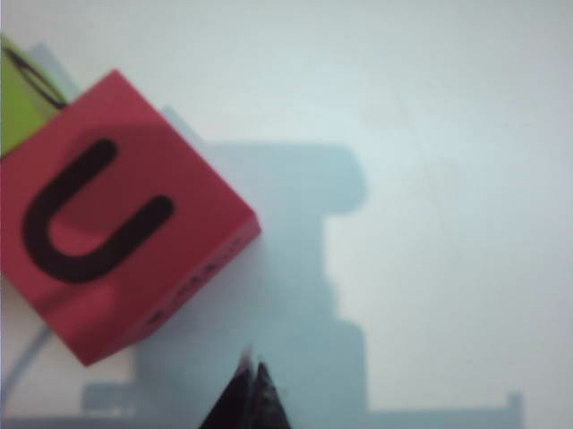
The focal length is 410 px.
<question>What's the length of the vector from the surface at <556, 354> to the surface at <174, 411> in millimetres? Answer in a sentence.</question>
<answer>My estimate is 130 mm.</answer>
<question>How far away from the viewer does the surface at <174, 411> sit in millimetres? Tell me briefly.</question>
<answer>132 mm or so.</answer>
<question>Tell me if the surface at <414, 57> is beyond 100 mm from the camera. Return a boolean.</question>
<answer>True</answer>
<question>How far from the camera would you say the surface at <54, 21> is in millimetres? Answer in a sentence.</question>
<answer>It's about 150 mm away.</answer>
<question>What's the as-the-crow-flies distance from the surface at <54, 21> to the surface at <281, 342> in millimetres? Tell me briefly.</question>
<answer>143 mm or so.</answer>
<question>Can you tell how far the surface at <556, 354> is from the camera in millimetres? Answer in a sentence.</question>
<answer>Its depth is about 140 mm.</answer>
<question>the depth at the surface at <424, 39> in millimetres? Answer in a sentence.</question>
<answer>It's about 155 mm away.</answer>
